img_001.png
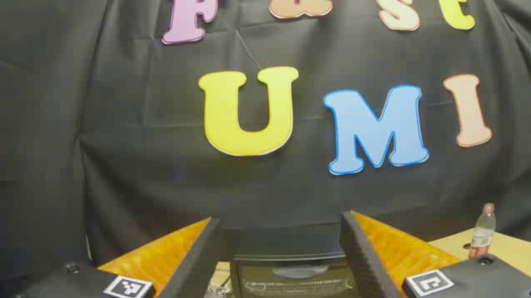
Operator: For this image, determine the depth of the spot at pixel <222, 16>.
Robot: 99.5 centimetres
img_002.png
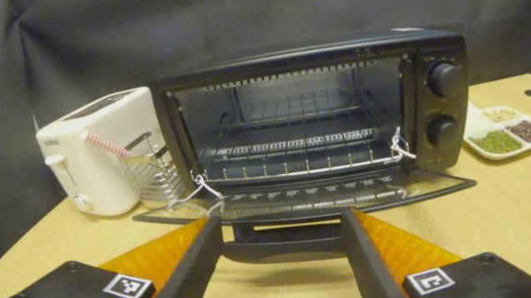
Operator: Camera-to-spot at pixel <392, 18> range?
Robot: 48.2 centimetres
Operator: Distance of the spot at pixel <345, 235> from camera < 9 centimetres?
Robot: No
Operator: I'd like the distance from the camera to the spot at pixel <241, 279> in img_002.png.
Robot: 24.7 centimetres
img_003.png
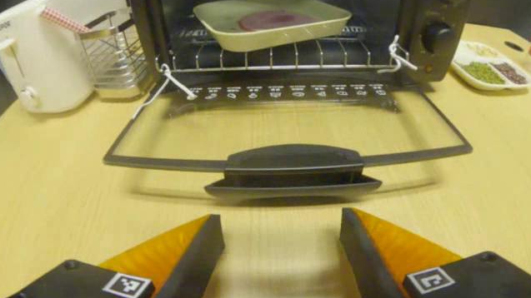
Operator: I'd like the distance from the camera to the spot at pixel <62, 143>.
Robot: 26.7 centimetres
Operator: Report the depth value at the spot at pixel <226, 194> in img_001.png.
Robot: 88.9 centimetres
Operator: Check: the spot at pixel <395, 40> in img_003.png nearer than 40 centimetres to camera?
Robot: Yes
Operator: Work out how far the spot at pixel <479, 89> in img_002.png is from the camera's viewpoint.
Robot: 49.3 centimetres
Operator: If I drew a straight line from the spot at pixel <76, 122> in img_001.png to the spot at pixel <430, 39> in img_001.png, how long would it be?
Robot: 150.0 centimetres
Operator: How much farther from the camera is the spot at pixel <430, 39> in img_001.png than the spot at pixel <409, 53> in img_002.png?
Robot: 65.0 centimetres
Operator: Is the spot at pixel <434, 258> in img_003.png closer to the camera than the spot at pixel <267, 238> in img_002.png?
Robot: Yes
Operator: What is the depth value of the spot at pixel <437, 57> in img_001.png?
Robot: 85.1 centimetres
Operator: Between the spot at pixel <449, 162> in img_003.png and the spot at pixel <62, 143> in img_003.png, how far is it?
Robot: 43.3 centimetres
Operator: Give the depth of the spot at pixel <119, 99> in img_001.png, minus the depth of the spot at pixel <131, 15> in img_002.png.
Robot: 41.5 centimetres
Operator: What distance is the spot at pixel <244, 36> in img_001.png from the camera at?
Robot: 96.4 centimetres
